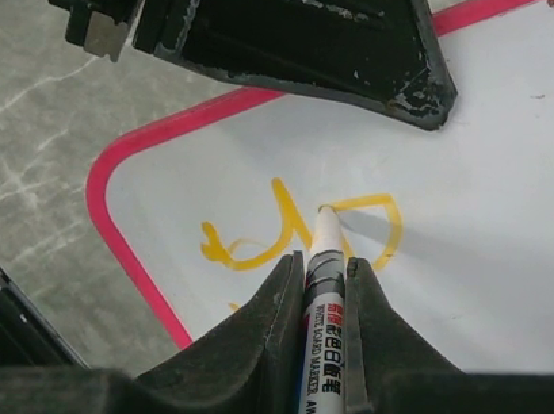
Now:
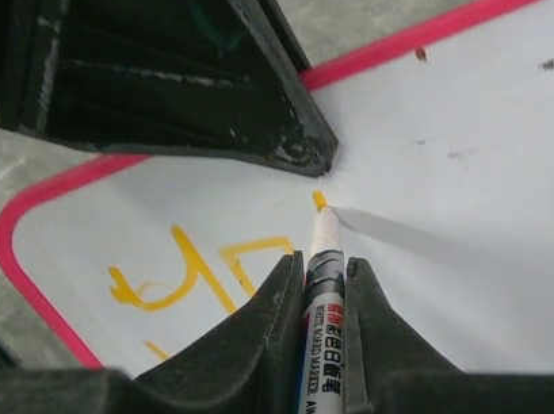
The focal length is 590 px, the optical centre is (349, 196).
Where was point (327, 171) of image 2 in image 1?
[442, 123]
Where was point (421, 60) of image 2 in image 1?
[552, 7]
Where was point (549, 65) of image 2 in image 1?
out of view
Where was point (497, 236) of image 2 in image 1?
out of view
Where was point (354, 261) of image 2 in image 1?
on the gripper
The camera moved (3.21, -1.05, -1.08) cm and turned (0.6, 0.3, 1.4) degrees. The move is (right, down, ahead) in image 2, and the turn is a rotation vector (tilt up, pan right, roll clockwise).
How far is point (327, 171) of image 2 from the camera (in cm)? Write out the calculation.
Same point in image 1: (442, 123)
Lens distortion: small
Corrected for the turn = (442, 123) rotated by (-0.6, -0.3, -1.4) degrees = (437, 127)
Disparity in x = 437 − 327 = 110 px
Pixels from centre = 437 − 349 = 88 px
Depth = (focal length × move right − pixels from centre × move ahead) ÷ disparity = (590 × 3.21 − 88 × (-1.08)) ÷ 110 = (1893.9 − (-95.04)) ÷ 110 = 1988.94 ÷ 110 = 18.1 cm
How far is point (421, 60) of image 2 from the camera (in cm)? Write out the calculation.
Same point in image 1: (552, 7)
Lens distortion: small
Corrected for the turn = (552, 7) rotated by (-0.6, -0.3, -1.4) degrees = (543, 9)
Disparity in x = 543 − 421 = 122 px
Pixels from centre = 543 − 349 = 194 px
Depth = (focal length × move right − pixels from centre × move ahead) ÷ disparity = (590 × 3.21 − 194 × (-1.08)) ÷ 122 = (1893.9 − (-209.52)) ÷ 122 = 2103.42 ÷ 122 = 17.2 cm
